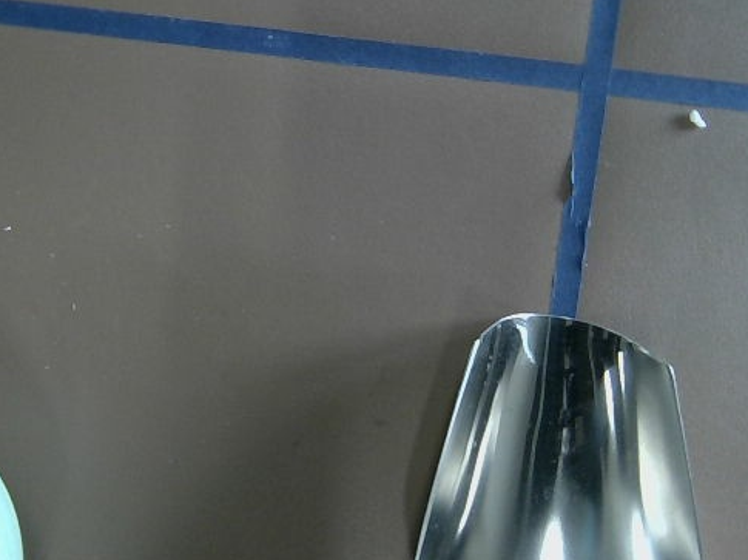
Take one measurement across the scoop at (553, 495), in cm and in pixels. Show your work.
Real span: about 9.6 cm
Opposite edges: (431, 495), (691, 495)
Apparent span = 691 - 431 = 260 px
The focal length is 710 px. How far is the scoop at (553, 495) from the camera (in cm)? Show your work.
Distance = focal length * real span / apparent span = 710 * 9.6 / 260 = 26.2 cm
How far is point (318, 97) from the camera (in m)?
0.270
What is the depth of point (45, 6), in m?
0.275
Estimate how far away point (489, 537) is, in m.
0.247
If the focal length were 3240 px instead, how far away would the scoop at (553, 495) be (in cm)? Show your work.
Distance = focal length * real span / apparent span = 3240 * 9.6 / 260 = 119.6 cm
